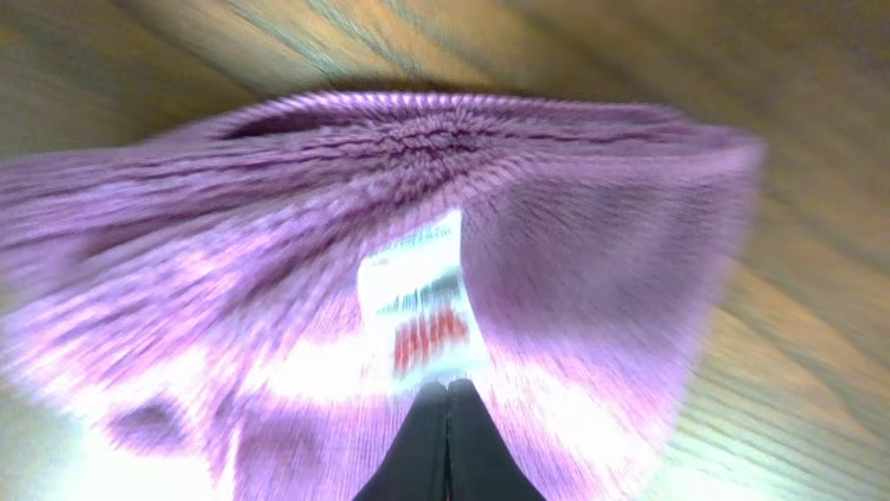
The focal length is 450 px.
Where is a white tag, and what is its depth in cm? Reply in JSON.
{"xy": [419, 317], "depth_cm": 13.2}
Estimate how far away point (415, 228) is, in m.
0.126
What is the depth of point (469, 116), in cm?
12.0
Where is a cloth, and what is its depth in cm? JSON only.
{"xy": [187, 238], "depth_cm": 11.8}
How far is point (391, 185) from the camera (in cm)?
12.2
